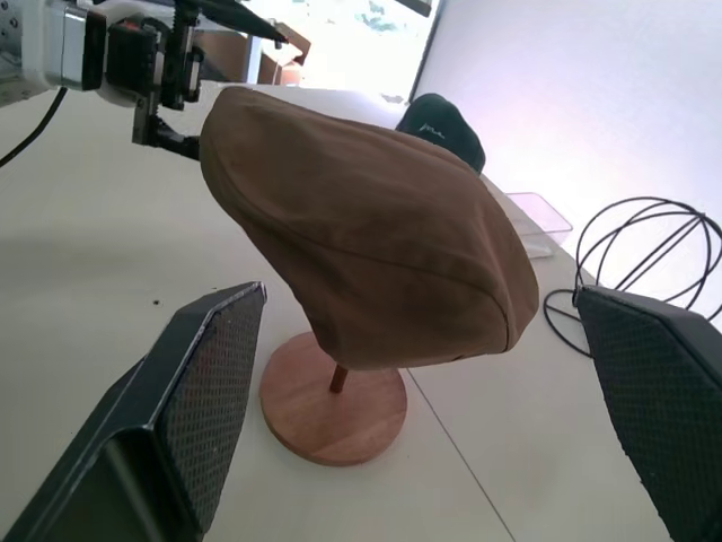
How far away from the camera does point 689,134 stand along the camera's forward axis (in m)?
0.649

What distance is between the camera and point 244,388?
0.090 meters

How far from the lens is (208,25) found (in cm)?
31.0

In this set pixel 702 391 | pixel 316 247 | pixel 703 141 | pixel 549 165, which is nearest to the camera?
pixel 702 391

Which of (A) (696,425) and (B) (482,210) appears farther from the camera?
(B) (482,210)

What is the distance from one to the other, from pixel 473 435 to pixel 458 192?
0.272 meters

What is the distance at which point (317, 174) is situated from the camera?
0.804ft

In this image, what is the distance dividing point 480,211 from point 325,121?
0.108 m

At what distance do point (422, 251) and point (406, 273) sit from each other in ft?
0.046

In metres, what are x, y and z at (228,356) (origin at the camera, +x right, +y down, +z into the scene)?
(-0.023, 0.015, 0.080)

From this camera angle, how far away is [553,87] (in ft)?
2.690

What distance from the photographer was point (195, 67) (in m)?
0.309

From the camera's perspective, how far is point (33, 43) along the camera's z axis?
0.274m

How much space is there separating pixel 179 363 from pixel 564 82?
914 millimetres

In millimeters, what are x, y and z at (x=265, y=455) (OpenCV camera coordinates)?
(-74, 153, 366)

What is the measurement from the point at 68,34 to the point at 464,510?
450mm

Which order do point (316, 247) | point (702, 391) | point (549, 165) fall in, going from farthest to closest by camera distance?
point (549, 165) > point (316, 247) > point (702, 391)

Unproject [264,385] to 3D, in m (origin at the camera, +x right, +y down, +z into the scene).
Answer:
(-0.082, 0.103, 0.400)

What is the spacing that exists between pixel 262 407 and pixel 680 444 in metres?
0.360

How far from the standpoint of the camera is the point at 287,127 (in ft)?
0.840

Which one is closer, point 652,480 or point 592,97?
point 652,480

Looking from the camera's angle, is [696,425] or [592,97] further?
[592,97]

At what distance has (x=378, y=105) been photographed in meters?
1.009
